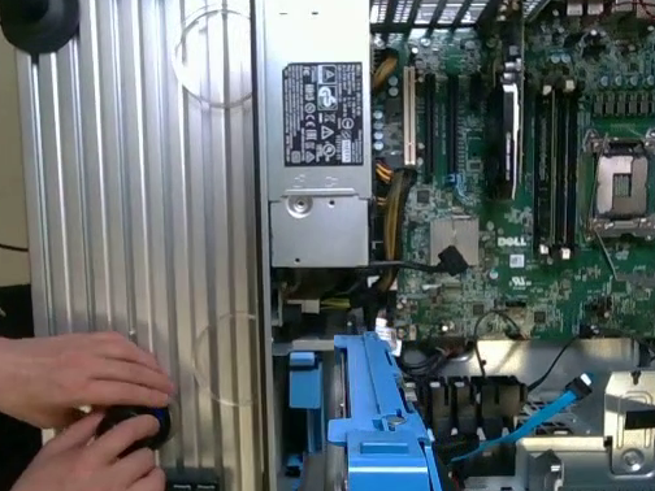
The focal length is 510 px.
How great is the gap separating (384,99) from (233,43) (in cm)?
15.4

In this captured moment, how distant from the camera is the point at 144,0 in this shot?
498mm

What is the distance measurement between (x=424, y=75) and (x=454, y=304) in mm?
212

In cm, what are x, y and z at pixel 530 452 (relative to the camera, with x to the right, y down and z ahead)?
(16.5, 16.8, 40.1)

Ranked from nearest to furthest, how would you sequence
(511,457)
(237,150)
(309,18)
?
(309,18), (511,457), (237,150)

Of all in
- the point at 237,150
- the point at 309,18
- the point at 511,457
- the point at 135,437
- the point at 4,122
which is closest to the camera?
the point at 309,18

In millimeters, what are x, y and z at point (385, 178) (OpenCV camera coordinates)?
(50, -57, 444)

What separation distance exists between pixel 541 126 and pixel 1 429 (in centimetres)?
70.6

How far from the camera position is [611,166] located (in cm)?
46.9

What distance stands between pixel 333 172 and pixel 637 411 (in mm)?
294

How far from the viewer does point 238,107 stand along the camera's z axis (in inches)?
19.59

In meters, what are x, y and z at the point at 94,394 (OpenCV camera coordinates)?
(-0.199, 0.127, 0.429)

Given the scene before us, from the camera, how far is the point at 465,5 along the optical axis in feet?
1.413

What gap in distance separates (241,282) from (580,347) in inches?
13.42

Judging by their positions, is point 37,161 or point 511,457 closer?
point 511,457

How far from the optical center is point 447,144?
0.473m

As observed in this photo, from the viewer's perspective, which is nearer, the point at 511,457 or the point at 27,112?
the point at 511,457

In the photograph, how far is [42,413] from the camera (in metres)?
0.432

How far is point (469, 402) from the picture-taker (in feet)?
1.344

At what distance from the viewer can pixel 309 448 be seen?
373 millimetres

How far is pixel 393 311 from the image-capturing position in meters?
0.435

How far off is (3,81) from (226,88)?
122.3 cm

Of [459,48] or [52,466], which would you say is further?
[459,48]
